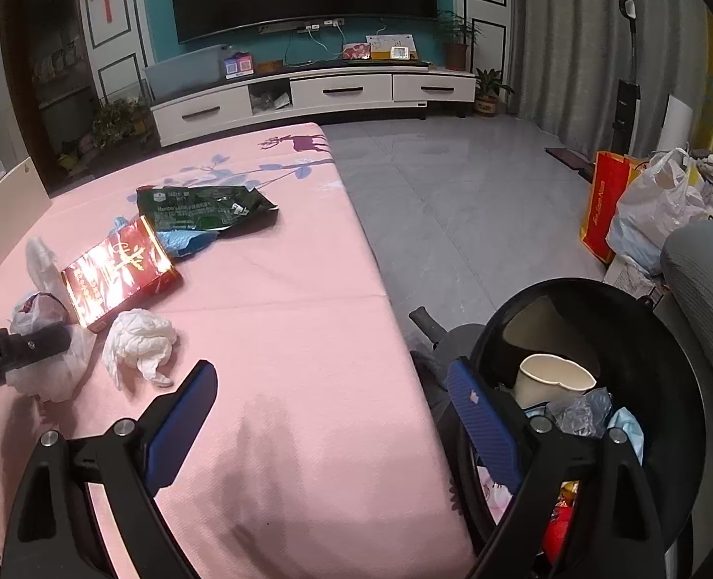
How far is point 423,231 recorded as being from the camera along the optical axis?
915 mm

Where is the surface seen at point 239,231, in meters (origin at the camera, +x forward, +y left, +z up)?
(0.248, 0.099, 0.050)

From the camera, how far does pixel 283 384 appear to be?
0.155 metres

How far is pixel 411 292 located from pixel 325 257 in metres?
0.554

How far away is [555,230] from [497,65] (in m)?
1.736

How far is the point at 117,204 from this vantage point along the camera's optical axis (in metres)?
0.309

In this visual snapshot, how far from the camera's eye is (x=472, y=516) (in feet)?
0.330

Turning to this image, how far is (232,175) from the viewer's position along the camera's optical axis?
1.069 ft

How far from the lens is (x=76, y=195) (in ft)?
1.194

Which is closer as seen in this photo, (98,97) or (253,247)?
(253,247)

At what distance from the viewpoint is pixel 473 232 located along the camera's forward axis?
91.2 cm

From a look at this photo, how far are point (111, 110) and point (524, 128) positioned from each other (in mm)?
2779

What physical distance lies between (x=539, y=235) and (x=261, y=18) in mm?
1858

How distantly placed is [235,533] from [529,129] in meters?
2.440

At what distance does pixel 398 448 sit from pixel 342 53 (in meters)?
2.089

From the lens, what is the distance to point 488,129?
1651mm

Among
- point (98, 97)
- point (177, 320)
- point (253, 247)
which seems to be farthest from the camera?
point (98, 97)

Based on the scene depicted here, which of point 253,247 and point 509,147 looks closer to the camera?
point 253,247

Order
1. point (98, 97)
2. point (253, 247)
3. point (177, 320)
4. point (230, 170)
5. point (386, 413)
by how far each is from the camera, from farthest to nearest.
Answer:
point (98, 97)
point (230, 170)
point (253, 247)
point (177, 320)
point (386, 413)

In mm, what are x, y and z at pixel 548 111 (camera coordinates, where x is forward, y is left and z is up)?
(1661, -1443, 1276)

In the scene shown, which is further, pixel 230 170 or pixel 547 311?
pixel 230 170

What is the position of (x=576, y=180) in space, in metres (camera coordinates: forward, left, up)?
(1.227, -1.150, 0.542)

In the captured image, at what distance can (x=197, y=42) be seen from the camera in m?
1.241
